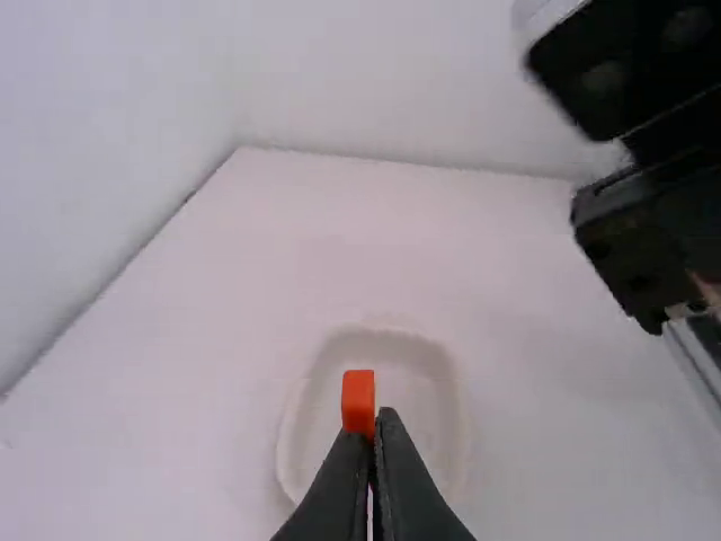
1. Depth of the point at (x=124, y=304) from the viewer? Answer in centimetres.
About 50 centimetres
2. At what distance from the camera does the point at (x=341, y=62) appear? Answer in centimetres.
About 80 centimetres
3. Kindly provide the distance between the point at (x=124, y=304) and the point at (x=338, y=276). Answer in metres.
About 0.25 metres
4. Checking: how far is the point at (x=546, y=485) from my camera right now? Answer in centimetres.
About 36 centimetres
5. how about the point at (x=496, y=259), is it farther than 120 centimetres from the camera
No
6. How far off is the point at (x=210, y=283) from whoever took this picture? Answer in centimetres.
About 54 centimetres
